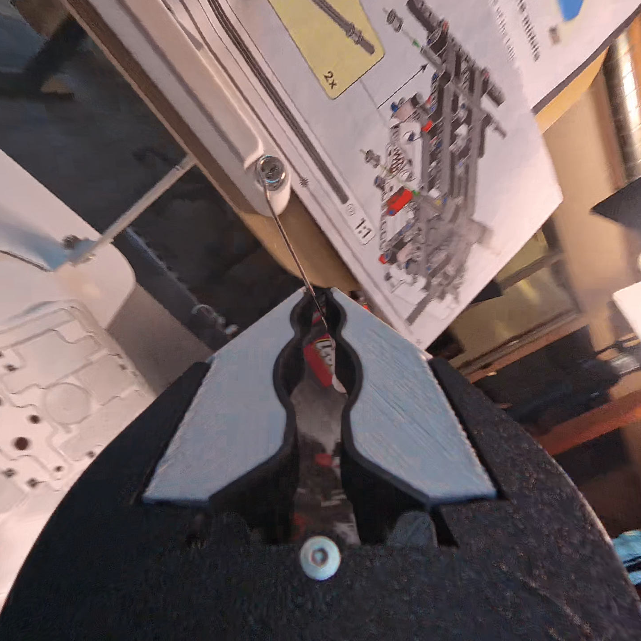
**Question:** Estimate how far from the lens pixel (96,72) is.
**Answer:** 209.9 centimetres

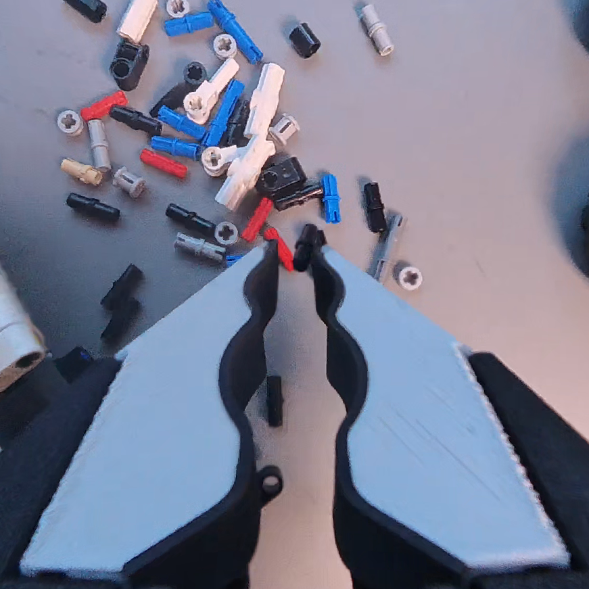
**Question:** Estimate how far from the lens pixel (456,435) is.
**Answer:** 8.0 centimetres

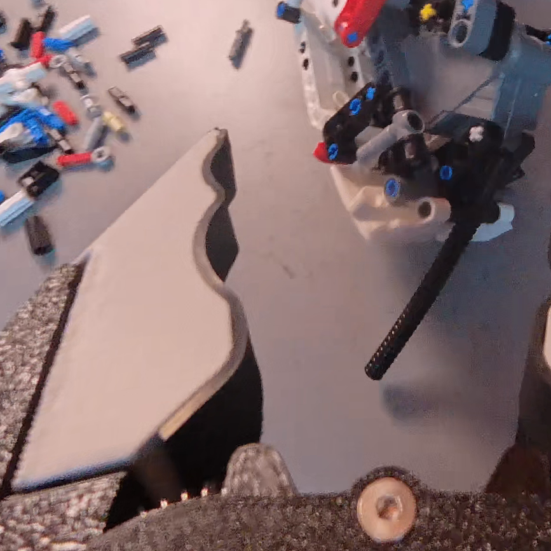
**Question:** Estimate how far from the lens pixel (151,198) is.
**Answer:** 11.3 centimetres

